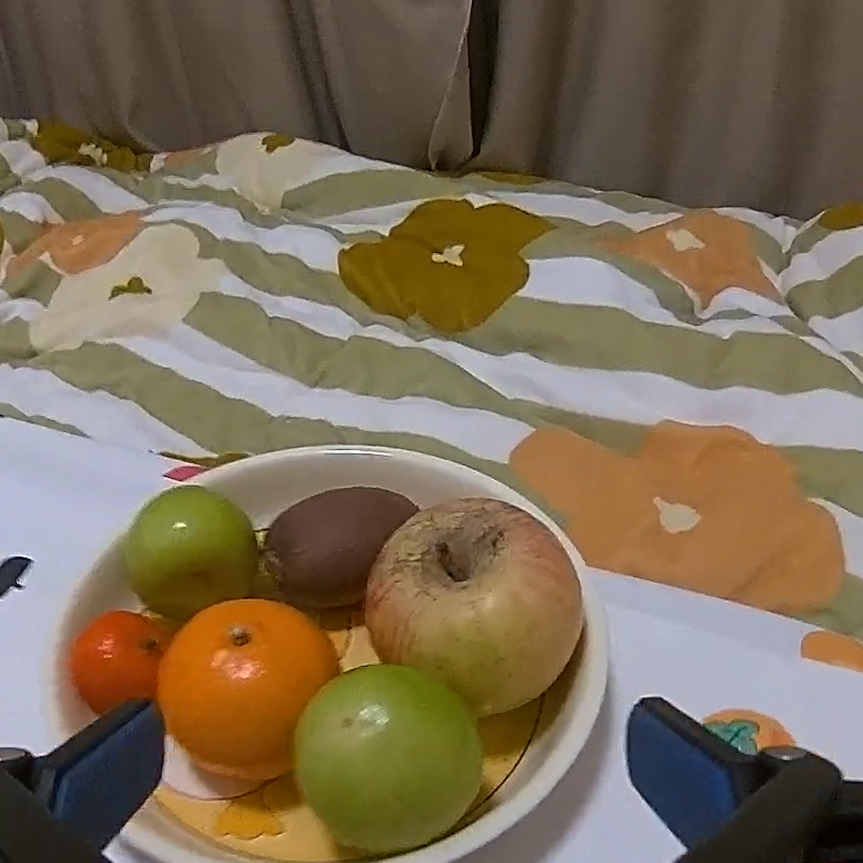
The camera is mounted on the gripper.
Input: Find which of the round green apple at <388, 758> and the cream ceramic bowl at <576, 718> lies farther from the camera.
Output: cream ceramic bowl
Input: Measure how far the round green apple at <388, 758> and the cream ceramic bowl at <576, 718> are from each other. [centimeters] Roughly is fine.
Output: 7
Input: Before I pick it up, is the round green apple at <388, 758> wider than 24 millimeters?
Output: yes
